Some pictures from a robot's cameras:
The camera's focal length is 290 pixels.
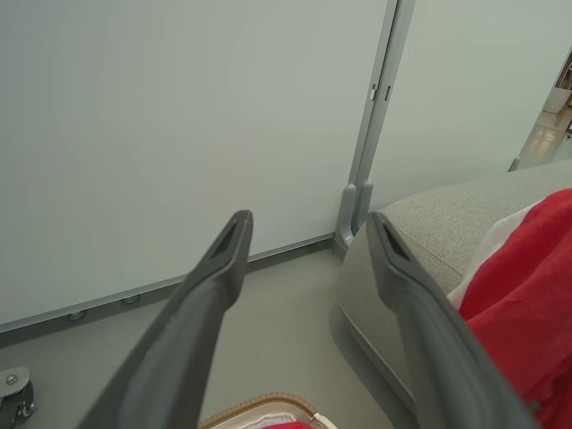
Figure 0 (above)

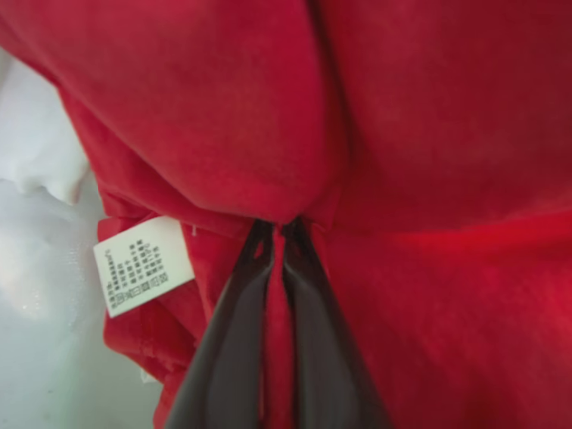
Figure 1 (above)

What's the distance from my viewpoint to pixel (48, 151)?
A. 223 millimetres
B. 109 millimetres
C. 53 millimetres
B

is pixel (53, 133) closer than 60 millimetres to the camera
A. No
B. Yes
A

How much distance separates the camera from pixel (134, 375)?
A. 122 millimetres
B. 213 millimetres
A

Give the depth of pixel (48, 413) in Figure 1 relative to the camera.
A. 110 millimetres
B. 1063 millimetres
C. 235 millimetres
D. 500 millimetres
A

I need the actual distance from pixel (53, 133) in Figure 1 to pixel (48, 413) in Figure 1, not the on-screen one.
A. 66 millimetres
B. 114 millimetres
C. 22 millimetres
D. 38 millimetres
B

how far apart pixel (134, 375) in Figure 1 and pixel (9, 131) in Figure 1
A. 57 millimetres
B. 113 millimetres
B

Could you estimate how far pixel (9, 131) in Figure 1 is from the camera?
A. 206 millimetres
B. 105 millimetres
B

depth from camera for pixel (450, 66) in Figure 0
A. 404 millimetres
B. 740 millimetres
B

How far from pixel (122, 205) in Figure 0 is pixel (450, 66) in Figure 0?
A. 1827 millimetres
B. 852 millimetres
B

